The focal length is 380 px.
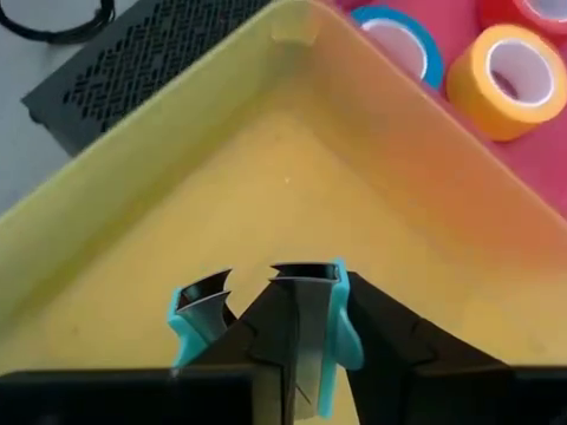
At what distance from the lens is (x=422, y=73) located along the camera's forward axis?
20.8cm

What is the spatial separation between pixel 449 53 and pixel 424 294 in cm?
14.7

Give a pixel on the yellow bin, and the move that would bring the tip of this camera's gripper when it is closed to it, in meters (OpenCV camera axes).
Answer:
(134, 236), offset (-0.079, -0.009, 0.069)

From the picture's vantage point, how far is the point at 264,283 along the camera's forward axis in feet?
0.601

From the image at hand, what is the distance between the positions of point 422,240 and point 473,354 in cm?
14.8

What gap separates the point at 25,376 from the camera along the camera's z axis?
3.5cm

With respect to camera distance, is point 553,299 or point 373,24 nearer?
point 553,299

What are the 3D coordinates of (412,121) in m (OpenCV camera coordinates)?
(0.055, -0.039, 0.162)

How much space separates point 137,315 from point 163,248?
0.032 meters

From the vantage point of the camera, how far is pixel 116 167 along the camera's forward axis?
0.449ft

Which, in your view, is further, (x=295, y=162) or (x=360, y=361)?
(x=295, y=162)

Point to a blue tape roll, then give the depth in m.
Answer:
(399, 43), 0.215 m

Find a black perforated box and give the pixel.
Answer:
(134, 59)

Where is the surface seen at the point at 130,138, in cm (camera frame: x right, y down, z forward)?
(-5.3, -2.5, 13.1)

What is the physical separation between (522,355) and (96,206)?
215 millimetres

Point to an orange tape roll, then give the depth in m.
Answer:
(512, 77), 0.218 m

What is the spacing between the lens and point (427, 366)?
0.186ft

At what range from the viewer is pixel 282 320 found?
74 mm

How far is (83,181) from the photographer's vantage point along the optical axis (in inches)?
4.98

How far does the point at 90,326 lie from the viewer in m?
0.166

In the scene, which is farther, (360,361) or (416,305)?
(416,305)

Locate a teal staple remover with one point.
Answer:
(304, 319)

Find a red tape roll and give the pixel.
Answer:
(541, 12)
